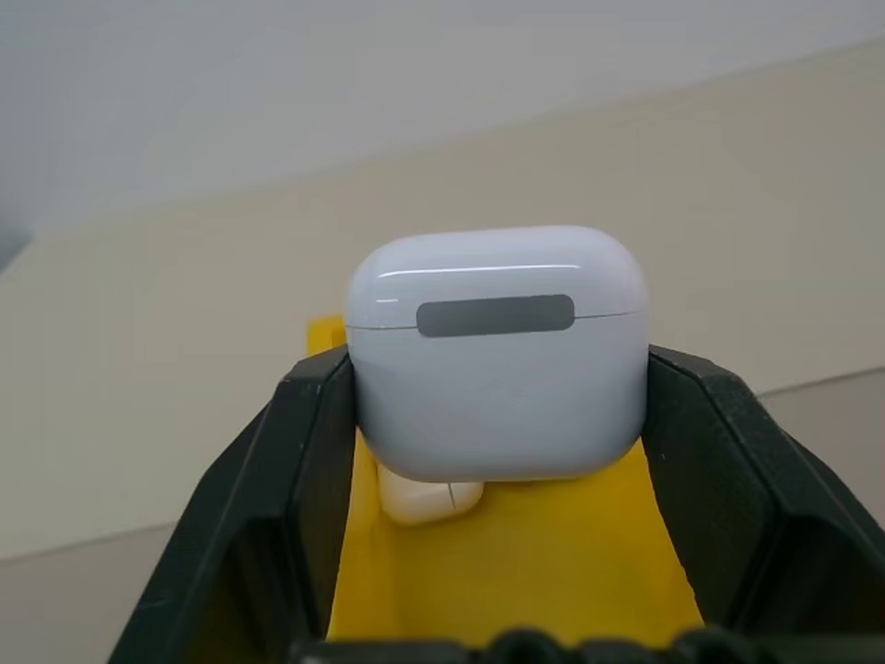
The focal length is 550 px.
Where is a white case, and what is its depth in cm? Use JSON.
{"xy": [499, 342], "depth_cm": 8.5}
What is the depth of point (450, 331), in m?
0.085
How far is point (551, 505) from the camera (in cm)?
21.6
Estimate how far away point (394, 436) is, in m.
0.089
